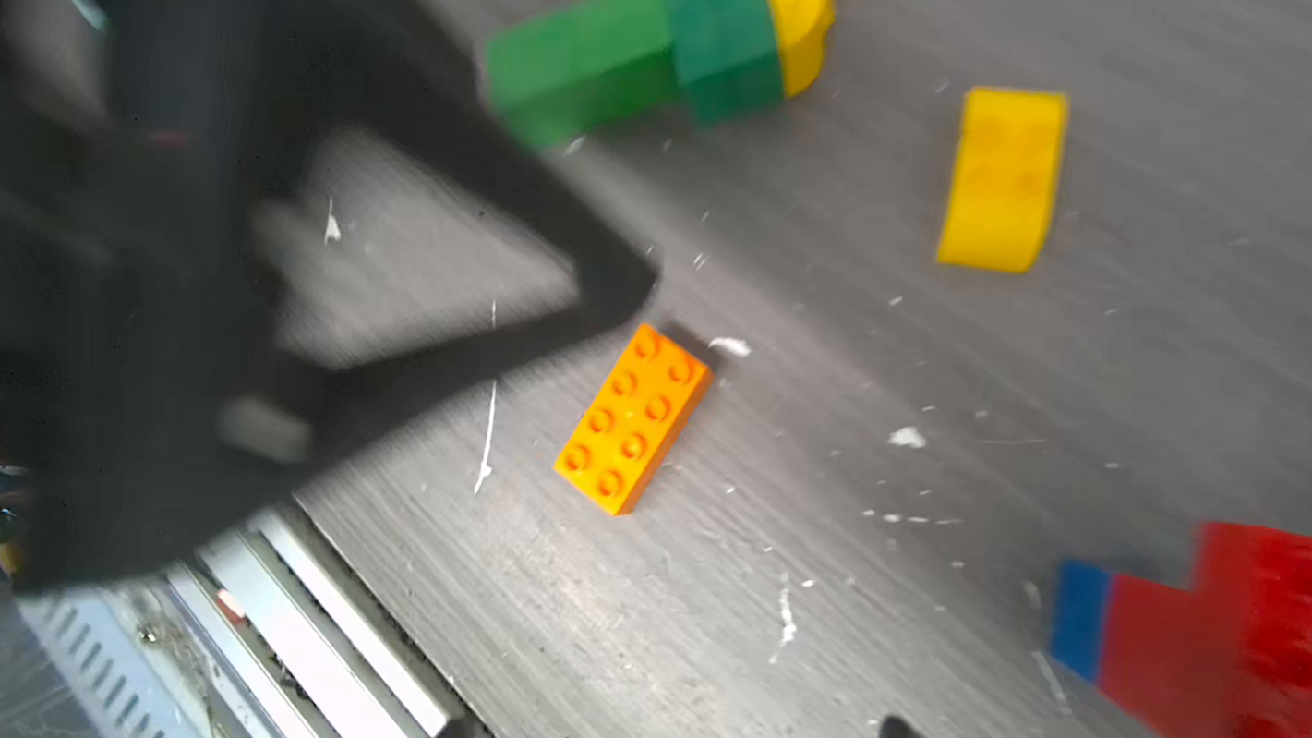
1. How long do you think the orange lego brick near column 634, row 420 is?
6.2 cm
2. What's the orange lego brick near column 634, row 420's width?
3.3 cm
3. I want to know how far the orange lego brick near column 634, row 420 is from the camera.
22.8 cm
